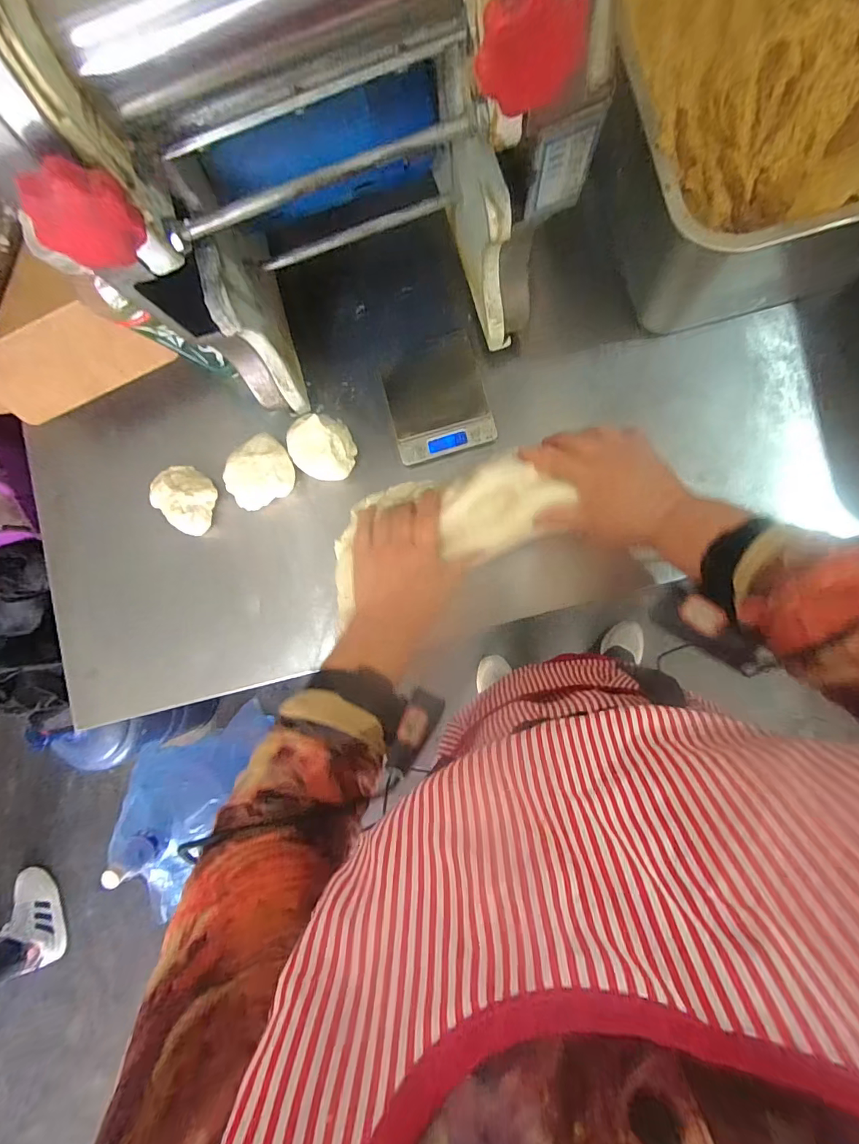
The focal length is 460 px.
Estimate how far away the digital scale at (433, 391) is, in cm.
48.5
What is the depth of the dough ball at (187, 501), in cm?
50.6
